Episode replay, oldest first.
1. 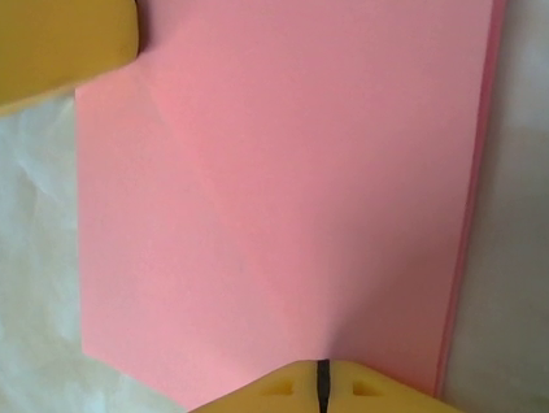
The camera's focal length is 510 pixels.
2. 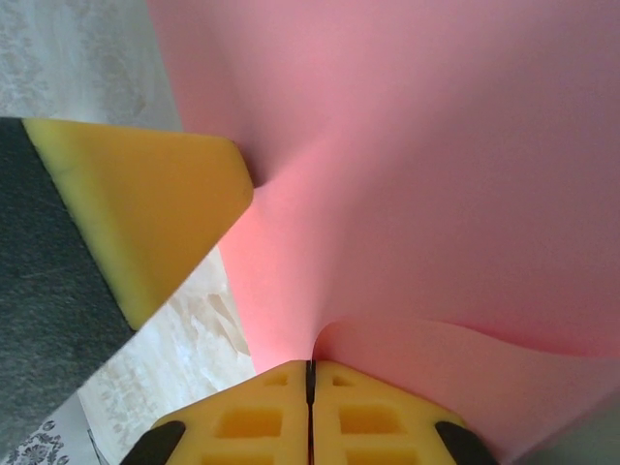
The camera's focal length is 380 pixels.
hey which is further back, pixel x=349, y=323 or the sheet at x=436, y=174 I'd go with pixel x=349, y=323.
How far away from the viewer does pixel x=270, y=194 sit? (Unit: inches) It's about 3.5in away.
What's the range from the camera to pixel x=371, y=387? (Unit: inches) Close to 3.0in.
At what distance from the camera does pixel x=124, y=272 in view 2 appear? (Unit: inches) Approximately 2.2in.
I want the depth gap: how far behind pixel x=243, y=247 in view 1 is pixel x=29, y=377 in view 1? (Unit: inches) Something like 2.9in.
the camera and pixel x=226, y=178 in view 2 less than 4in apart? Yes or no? Yes
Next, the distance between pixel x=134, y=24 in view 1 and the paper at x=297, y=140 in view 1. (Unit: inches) They're about 1.8in apart.
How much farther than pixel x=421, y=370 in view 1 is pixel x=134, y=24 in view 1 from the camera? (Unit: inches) by 1.0in
